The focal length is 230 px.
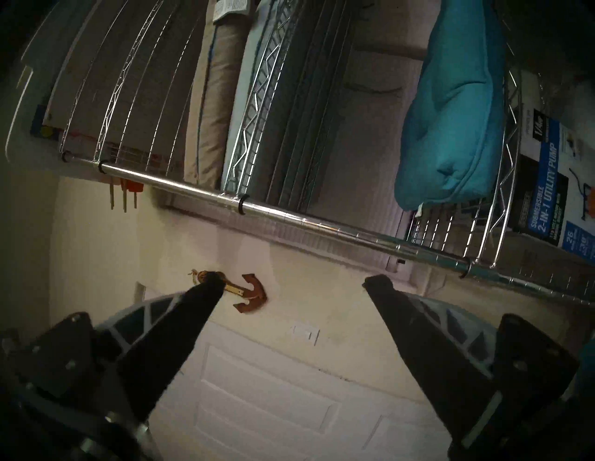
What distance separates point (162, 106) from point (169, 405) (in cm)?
144.1

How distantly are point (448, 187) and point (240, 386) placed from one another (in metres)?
1.100

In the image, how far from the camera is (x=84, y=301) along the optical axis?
120.6 cm

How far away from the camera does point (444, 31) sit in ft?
0.870

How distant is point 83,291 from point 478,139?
192.6 cm

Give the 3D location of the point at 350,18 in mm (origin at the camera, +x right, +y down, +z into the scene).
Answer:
(187, -728, 666)

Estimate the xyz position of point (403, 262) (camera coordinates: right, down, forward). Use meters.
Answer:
(0.412, 0.130, 0.844)

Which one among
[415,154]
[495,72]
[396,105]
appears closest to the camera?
[495,72]

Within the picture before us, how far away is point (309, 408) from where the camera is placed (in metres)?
0.849

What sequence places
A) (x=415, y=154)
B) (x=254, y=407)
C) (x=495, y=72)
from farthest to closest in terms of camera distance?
1. (x=254, y=407)
2. (x=415, y=154)
3. (x=495, y=72)

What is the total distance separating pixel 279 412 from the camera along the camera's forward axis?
885mm

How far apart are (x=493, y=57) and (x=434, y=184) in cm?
19.6

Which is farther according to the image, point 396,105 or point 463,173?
point 396,105

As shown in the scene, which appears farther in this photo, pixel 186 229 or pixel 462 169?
pixel 186 229

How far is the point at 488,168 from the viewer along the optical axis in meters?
0.226

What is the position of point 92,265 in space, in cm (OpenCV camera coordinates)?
(-122.2, 22.6, 117.5)

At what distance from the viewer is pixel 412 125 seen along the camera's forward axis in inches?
21.12

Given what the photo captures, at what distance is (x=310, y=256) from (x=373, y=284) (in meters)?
0.723

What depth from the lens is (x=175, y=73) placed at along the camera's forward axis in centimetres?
57.3

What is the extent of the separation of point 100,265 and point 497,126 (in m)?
1.682

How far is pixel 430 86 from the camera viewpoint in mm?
379

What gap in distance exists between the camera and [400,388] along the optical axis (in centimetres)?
73.3

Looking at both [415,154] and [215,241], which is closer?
[415,154]
